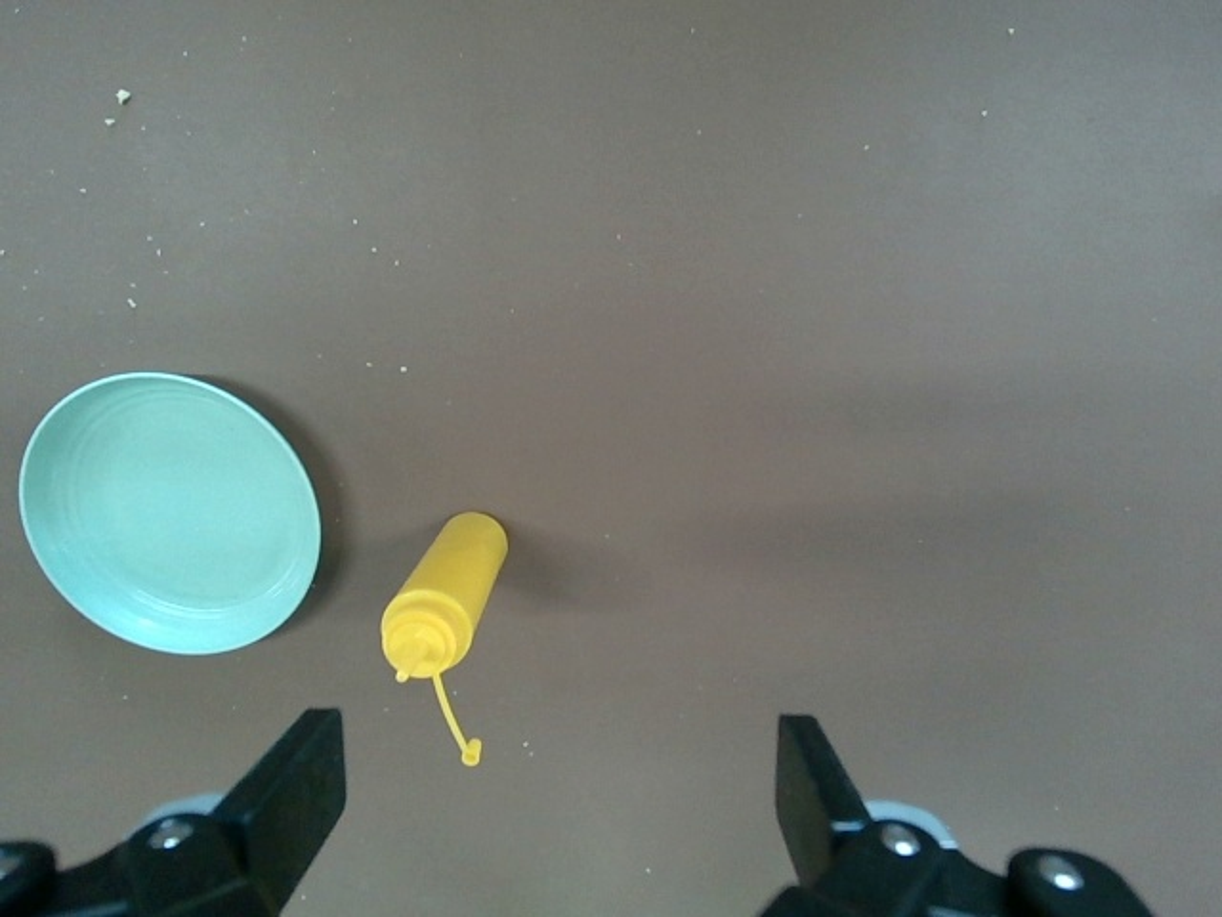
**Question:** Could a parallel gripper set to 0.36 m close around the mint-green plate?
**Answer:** Yes.

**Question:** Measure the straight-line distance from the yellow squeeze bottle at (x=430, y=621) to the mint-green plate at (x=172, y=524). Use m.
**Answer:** Approximately 0.254 m.

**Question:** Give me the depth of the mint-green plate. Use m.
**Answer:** Approximately 0.510 m.

